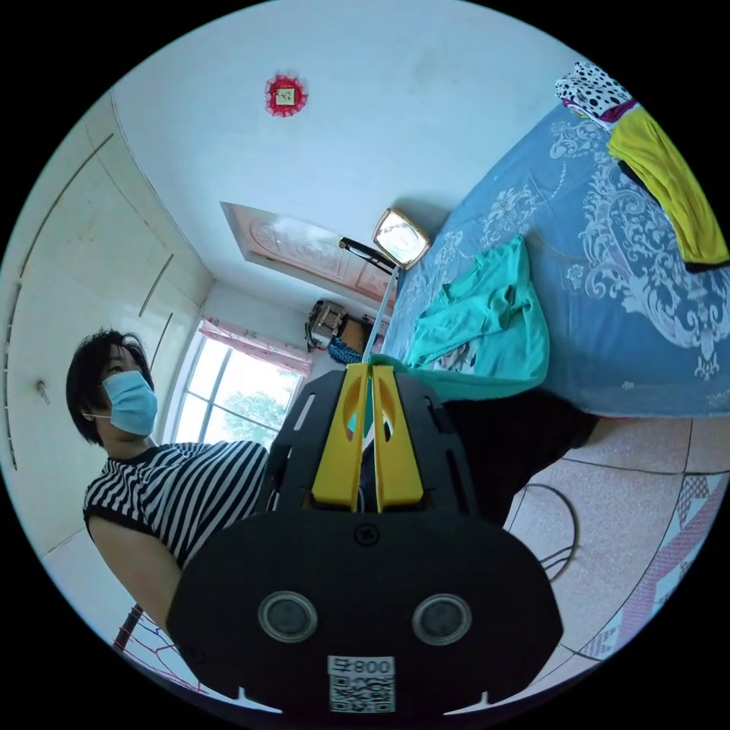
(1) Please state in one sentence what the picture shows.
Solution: The picture shows a gripper with yellow jaws beside a bed with clothing on it, with a masked person in a striped top nearby.
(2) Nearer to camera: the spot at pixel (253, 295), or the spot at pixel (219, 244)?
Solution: spot at pixel (219, 244)
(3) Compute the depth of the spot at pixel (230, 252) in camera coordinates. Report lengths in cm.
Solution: 221
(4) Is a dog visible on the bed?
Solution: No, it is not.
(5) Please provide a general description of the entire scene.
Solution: The fisheye view shows a room with a window, pale walls and a bed covered in a blue patterned spread, on which a teal garment and other clothing lie. A person wearing a face mask and a black-and-white striped top is on the left. A black gripper with yellow jaws occupies the foreground.
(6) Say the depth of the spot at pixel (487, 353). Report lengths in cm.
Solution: 48
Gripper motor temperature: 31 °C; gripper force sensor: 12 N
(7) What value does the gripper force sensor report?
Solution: 12 N
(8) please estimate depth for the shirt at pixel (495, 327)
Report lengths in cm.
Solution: 47
